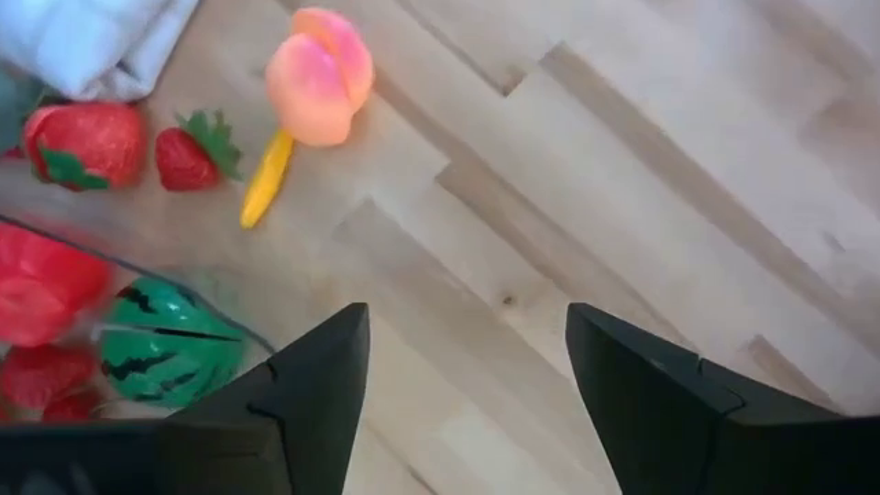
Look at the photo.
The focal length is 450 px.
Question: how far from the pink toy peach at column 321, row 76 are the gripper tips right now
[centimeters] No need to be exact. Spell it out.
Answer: Fifteen centimetres

